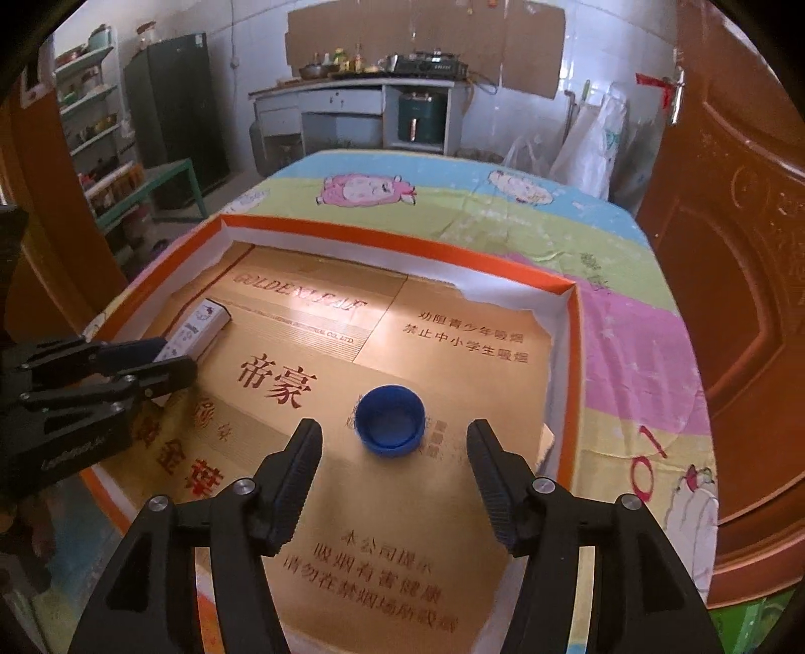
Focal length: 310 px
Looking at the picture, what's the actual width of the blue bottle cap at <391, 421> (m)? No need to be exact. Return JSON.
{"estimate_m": 0.03}
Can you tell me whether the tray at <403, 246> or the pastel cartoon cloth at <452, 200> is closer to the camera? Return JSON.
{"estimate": "tray"}
